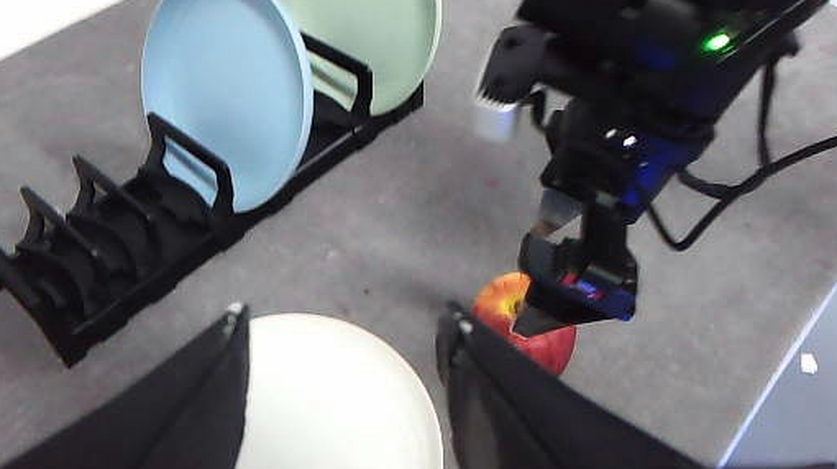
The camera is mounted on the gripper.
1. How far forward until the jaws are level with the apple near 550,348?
Approx. 292 mm.
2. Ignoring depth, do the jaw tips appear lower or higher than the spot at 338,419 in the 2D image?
In the 2D image, the jaw tips appear higher than the spot at 338,419.
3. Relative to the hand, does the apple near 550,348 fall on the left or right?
I'd say right.
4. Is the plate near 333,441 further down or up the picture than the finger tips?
In the picture, the plate near 333,441 appears further down.
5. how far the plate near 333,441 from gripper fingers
388 mm away.
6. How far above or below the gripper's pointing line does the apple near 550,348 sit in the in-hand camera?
About 196 mm down.
